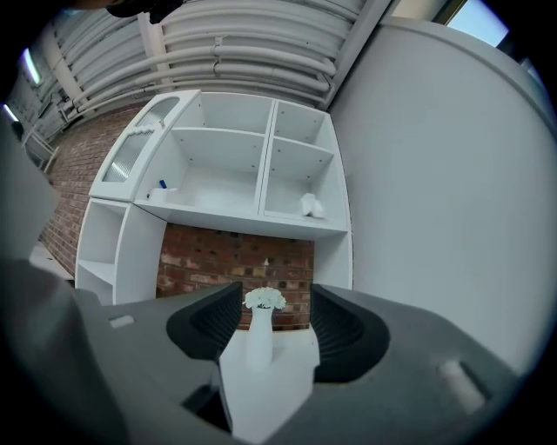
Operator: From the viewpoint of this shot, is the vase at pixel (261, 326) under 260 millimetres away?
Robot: no
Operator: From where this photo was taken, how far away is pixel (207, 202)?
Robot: ~568 millimetres
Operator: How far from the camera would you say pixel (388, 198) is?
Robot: ~515 millimetres
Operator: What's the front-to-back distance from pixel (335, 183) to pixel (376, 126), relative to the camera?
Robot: ~100 millimetres
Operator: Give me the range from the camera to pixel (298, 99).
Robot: ~1005 millimetres
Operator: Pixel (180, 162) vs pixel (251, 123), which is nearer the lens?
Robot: pixel (180, 162)
